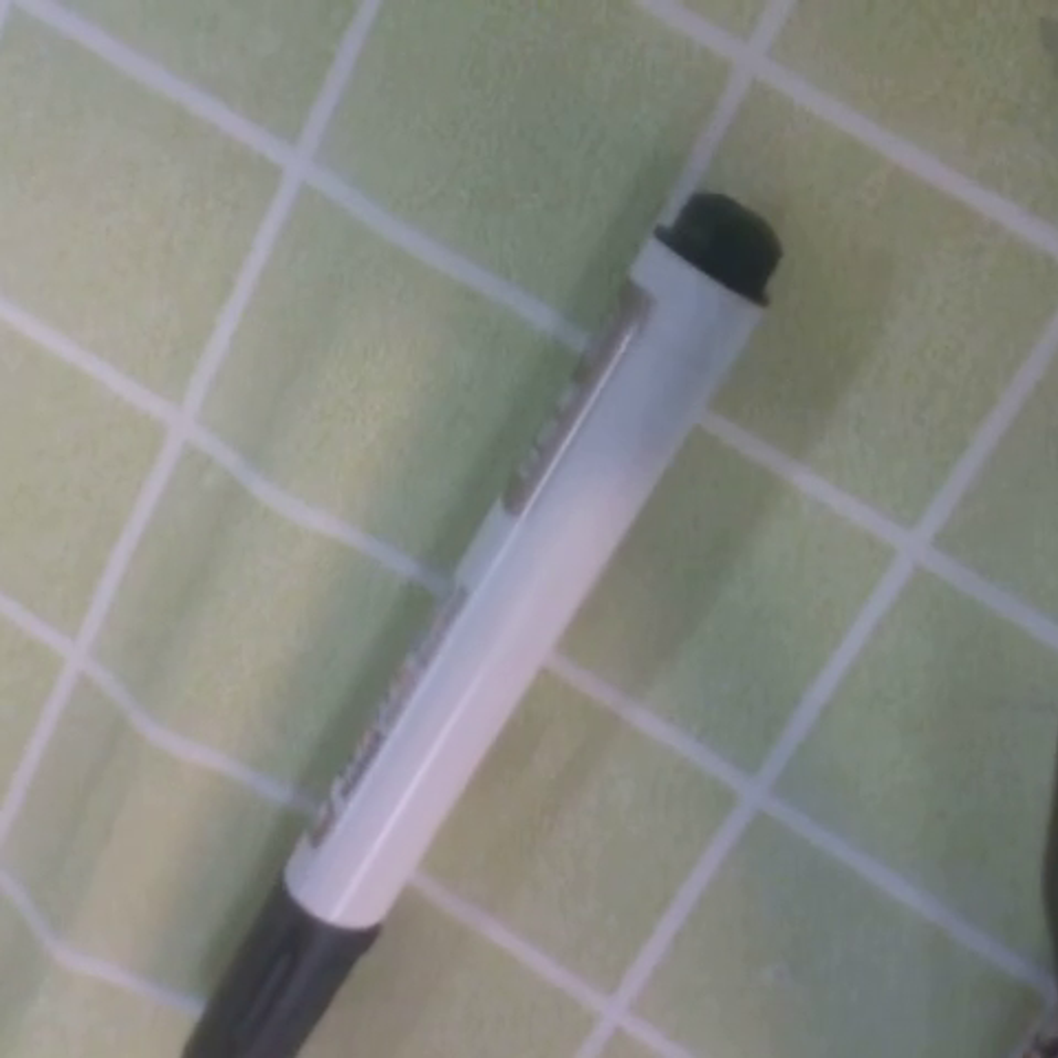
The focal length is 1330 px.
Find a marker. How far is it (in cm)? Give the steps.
Pixel: (644, 384)
Opposite edges: (436, 616), (535, 673)
Apparent size = √((535 - 436)² + (673 - 616)²) = 114 px
Actual size ≈ 1.5 cm
Distance = focal length × actual size / apparent size = 1330 × 1.5 / 114 = 17.5 cm
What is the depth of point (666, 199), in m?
0.17
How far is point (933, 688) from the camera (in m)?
0.17
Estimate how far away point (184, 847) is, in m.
0.20
